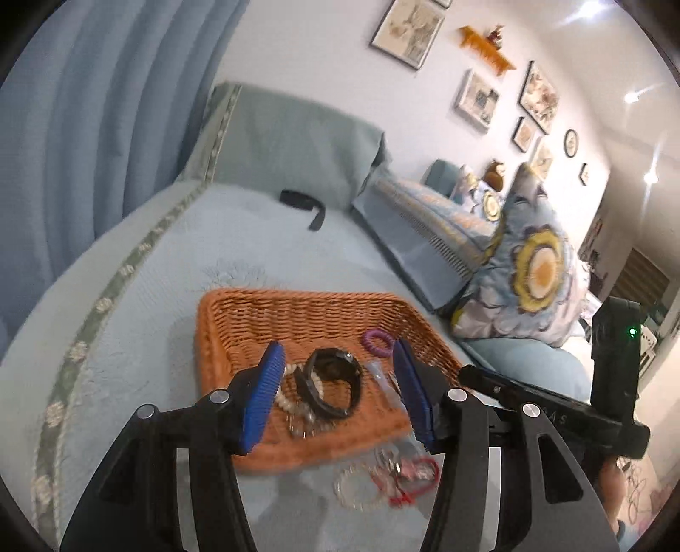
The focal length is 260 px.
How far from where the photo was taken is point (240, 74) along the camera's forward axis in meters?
0.846

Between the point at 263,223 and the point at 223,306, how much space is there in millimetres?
444

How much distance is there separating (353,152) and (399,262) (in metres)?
0.621

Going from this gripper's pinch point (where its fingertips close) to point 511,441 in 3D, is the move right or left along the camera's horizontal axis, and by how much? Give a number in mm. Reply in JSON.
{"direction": "right", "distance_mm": 60}

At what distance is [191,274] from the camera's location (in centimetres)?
35.9

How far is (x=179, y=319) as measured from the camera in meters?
0.278

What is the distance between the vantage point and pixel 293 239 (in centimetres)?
62.5

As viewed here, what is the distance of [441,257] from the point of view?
0.613 m

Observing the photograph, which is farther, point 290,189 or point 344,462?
point 290,189

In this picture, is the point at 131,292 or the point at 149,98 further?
the point at 149,98

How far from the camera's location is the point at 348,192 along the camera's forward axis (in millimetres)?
1091

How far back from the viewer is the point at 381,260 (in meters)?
0.748

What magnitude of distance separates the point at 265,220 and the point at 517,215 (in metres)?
0.606

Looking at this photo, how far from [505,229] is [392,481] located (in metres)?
0.460

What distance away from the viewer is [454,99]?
112.0cm

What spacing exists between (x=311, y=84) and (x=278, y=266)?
3.314 feet

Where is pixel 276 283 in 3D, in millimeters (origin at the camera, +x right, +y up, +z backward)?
(-103, -4, -423)

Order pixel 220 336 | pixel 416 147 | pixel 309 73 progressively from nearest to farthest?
pixel 220 336, pixel 309 73, pixel 416 147

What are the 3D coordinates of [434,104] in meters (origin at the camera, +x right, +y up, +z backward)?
(0.518, 0.965, -1.125)

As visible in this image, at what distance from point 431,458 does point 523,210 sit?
0.446 metres

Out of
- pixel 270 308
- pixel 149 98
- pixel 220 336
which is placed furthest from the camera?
pixel 149 98

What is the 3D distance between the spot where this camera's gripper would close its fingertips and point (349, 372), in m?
0.128

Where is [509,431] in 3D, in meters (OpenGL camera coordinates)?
(0.060, -0.053, -0.066)

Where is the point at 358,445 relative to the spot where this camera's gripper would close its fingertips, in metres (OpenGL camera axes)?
(0.014, -0.088, -0.037)

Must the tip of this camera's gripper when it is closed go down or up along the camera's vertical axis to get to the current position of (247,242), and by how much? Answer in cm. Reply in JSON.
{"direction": "up", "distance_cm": 11.5}

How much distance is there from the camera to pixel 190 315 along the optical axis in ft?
0.950

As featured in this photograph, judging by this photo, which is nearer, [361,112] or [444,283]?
[444,283]
